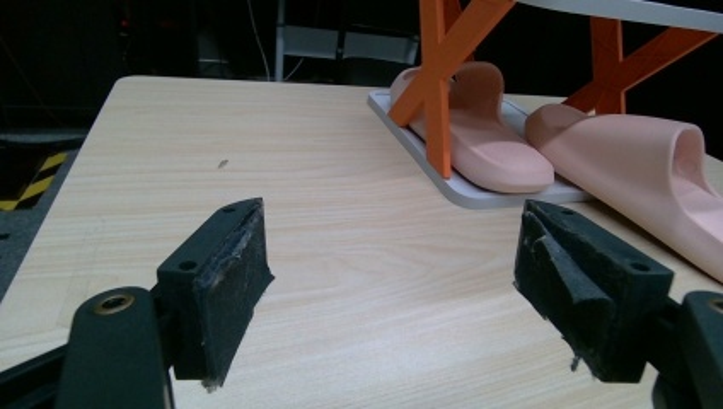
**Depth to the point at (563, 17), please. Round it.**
~144 centimetres.

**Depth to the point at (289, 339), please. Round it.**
~20 centimetres.

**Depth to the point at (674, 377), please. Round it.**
~6 centimetres.

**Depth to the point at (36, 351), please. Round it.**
~17 centimetres.

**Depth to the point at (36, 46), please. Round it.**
~118 centimetres.

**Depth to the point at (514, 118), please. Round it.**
~52 centimetres.

